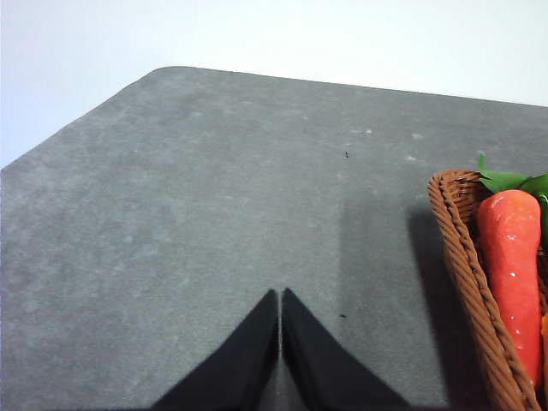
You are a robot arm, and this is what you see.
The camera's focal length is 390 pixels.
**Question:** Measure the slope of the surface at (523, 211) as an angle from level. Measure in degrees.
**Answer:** 26

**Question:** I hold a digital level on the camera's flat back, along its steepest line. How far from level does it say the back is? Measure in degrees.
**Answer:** 56

